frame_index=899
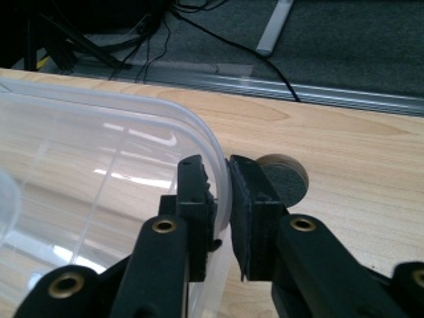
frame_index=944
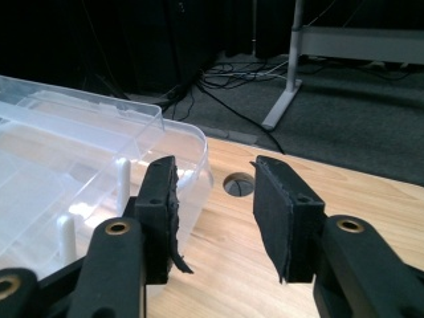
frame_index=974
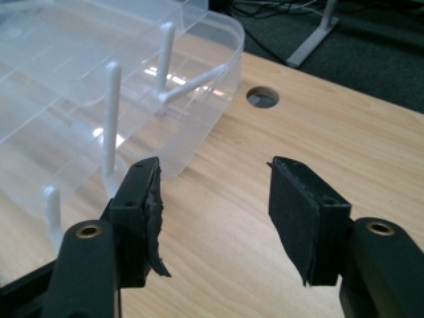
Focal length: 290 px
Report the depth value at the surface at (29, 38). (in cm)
29.8 cm

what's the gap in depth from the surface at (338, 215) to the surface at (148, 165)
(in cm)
2.7 cm

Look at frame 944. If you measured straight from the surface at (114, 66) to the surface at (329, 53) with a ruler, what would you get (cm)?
117.9 cm

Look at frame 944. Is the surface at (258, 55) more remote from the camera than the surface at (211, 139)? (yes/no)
yes

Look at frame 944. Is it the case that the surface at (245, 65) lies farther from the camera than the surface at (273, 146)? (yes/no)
yes

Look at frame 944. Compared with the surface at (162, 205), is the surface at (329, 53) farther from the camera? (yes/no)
yes

